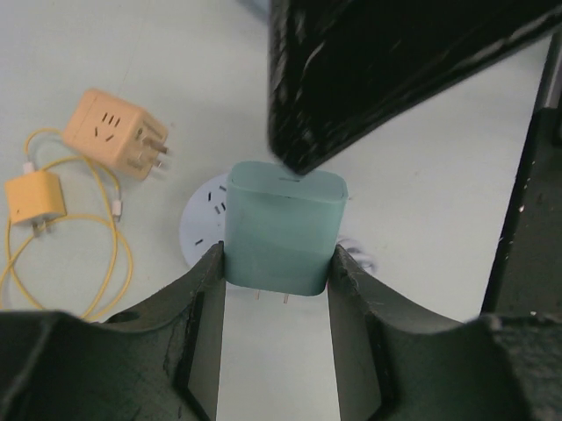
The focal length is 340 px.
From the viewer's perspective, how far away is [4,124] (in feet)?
1.159

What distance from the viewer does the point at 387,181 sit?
0.316 metres

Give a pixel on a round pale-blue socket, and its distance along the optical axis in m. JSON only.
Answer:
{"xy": [200, 225], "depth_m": 0.293}

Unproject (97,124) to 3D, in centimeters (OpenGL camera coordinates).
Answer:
(-15.5, 7.4, -28.3)

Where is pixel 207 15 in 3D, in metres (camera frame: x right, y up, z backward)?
(-0.079, 0.206, -0.354)

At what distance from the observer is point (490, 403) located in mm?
38

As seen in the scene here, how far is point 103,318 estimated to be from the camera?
1.041 feet

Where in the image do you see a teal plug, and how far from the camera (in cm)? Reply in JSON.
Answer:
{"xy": [284, 229], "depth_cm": 12.0}

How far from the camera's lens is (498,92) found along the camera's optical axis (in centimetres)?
32.0

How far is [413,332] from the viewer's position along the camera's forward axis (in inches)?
2.00

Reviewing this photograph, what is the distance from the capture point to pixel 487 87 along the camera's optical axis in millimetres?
321

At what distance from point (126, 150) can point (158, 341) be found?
259 mm

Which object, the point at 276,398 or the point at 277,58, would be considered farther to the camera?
the point at 276,398

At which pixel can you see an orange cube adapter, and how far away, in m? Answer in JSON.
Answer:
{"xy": [117, 132], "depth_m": 0.281}

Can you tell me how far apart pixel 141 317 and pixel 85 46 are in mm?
390

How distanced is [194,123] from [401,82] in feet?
0.980

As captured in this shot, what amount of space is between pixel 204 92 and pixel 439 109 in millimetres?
229

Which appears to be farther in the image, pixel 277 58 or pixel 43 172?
pixel 43 172

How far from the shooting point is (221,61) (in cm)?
34.5

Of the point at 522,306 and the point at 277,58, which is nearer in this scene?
the point at 277,58
